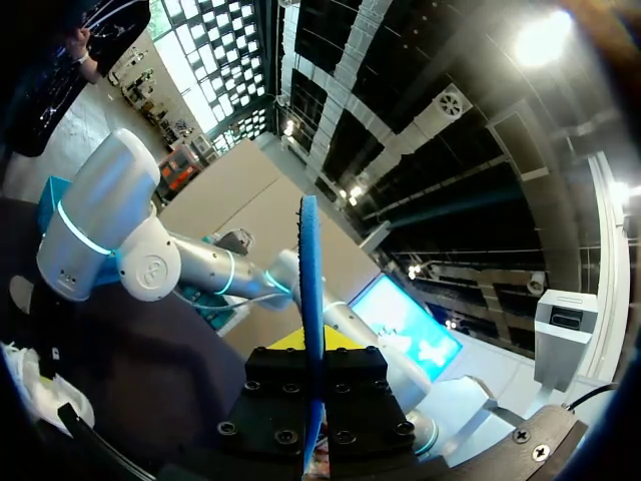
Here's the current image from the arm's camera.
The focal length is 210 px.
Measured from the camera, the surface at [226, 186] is 7.5 ft away.
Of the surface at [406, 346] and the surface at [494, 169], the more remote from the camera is the surface at [494, 169].
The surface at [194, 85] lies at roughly 17.1 ft from the camera.
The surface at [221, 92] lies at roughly 20.8 ft from the camera.
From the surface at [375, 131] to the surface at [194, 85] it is 22.6 ft.
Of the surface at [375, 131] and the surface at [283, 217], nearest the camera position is the surface at [283, 217].
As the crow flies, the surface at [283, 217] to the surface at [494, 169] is 16.4 ft.
